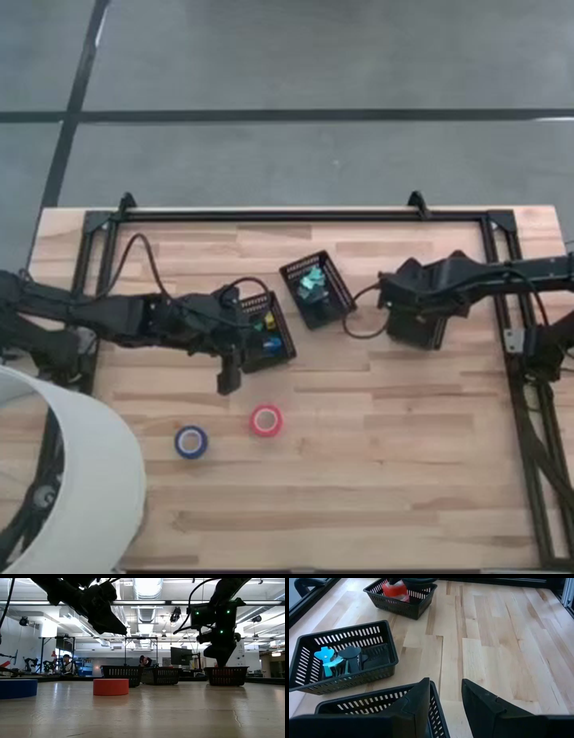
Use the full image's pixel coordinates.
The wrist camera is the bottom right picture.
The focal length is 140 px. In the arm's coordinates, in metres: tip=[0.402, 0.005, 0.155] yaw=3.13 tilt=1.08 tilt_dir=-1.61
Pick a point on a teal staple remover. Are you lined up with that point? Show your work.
Teal staple remover: pixel (329, 660)
Going straight down, the gripper lands at: (437, 728)
Offset right in the picture ≈ -0.186 m
Offset up in the picture ≈ 0.106 m
Picture right, in the arm's axes = (cos(yaw), sin(yaw)) = (cos(3.13), sin(3.13)) = (-1.000, 0.012)
Picture up, in the arm's axes = (-sin(yaw), cos(yaw)) = (-0.012, -1.000)
Move = offset right × picture right + offset up × picture up = -0.186 × (-1.000, 0.012) + 0.106 × (-0.012, -1.000) = (0.185, -0.108) m
Target = tip + move = (0.402, 0.005) + (0.185, -0.108) = (0.587, -0.103) m
Distance to move = √(0.185² + (-0.108)²) = 0.214 m
Lined up (within 0.02 m)? 0.214 ≥ 0.02, so no
